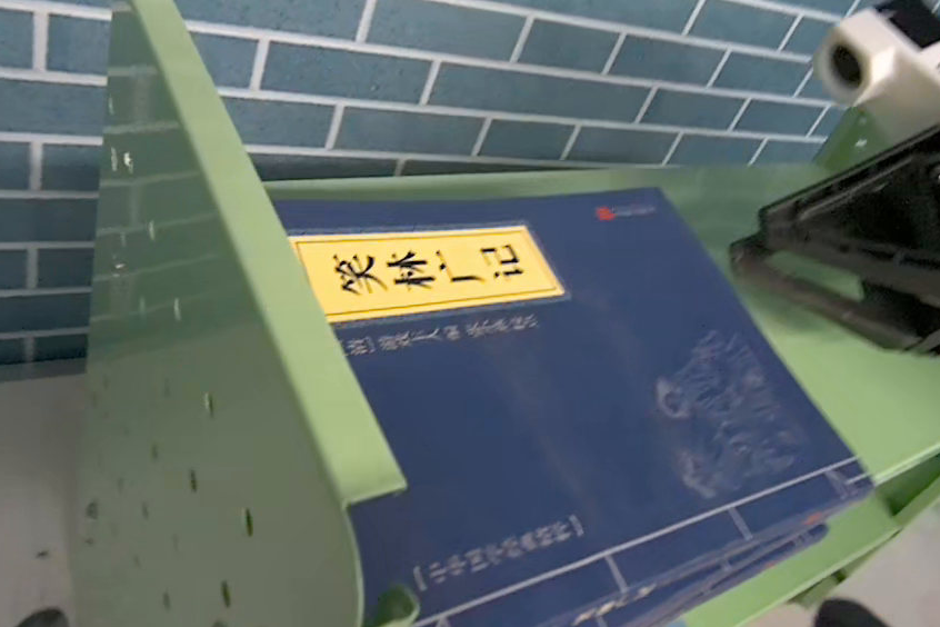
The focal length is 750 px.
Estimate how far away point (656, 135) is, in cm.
68.8
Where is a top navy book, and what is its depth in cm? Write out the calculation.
Position in the image: (596, 417)
Edge pixels: (540, 197), (628, 587)
Size in the image = sqrt((628 - 540)^2 + (587 - 197)^2) = 400 px
Actual size: about 12.7 cm
Depth = focal length * actual size / size in the image = 750 * 12.7 / 400 = 23.8 cm
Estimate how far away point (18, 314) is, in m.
0.519
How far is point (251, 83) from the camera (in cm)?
48.0
